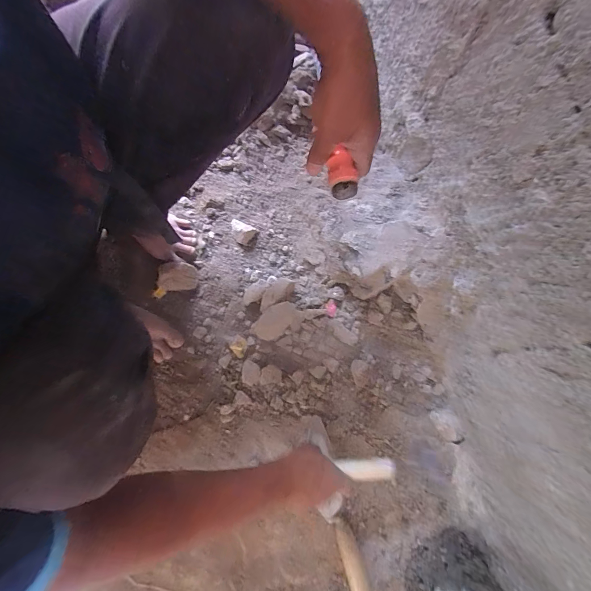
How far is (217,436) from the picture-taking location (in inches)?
23.27

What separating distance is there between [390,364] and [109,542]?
472 millimetres

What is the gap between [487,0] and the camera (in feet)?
1.072

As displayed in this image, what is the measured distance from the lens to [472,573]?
20.14 inches

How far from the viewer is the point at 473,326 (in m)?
0.457

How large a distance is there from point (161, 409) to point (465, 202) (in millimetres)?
603

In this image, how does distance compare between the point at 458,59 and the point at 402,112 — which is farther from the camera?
the point at 402,112

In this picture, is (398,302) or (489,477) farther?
(398,302)

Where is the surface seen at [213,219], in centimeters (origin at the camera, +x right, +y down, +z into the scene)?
(-17.5, -16.0, 67.8)

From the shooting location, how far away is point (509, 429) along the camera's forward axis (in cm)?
41.5

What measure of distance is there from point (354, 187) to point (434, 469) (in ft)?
1.455

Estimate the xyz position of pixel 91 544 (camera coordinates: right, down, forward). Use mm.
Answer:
(-184, 224, 289)

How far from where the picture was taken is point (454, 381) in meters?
0.533

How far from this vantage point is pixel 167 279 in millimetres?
630

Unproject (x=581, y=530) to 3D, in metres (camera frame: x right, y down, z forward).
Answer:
(0.296, 0.243, 0.334)

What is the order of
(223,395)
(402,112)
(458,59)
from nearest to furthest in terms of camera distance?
(458,59), (402,112), (223,395)

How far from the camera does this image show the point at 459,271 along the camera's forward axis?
465 mm

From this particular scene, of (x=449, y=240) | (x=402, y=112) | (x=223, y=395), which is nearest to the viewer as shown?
(x=449, y=240)

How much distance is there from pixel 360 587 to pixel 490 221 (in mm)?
610

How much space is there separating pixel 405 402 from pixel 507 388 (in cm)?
21.0

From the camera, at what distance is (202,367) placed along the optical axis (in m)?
0.624

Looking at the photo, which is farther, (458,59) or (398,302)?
(398,302)

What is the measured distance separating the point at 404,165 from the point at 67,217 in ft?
1.739
